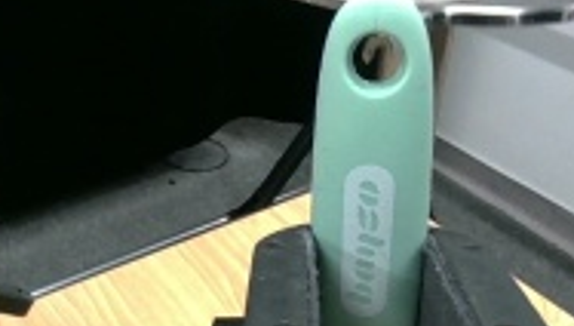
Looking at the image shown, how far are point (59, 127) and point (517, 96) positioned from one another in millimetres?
1095

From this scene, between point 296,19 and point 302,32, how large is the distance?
0.137 feet

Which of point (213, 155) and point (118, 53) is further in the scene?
point (213, 155)

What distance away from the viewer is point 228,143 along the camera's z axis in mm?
1951

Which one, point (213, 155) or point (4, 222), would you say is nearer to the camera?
point (4, 222)

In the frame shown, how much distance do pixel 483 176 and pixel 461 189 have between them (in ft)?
0.241

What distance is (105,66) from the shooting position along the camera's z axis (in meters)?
1.528

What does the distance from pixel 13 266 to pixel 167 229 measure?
0.352 meters

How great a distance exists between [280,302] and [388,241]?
2.3 centimetres

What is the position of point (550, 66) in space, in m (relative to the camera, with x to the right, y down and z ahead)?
(0.616, -0.222, 1.566)

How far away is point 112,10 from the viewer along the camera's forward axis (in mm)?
1480

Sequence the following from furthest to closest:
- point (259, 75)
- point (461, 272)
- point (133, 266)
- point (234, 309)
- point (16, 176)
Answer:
point (259, 75) > point (16, 176) > point (133, 266) > point (234, 309) > point (461, 272)

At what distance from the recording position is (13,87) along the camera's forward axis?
1.420 metres

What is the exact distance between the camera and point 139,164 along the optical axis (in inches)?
67.50

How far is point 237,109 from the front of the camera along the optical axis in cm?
182.3

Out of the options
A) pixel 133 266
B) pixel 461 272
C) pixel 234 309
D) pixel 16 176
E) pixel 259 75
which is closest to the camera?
pixel 461 272

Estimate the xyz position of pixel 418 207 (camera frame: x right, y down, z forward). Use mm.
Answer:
(19, 7, 95)

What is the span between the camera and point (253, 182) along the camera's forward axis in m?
1.786

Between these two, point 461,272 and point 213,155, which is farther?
point 213,155

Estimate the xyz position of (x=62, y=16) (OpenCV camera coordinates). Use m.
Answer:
(-0.457, -0.293, 1.417)

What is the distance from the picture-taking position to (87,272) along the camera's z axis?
4.803 feet

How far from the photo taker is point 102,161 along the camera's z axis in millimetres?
1633
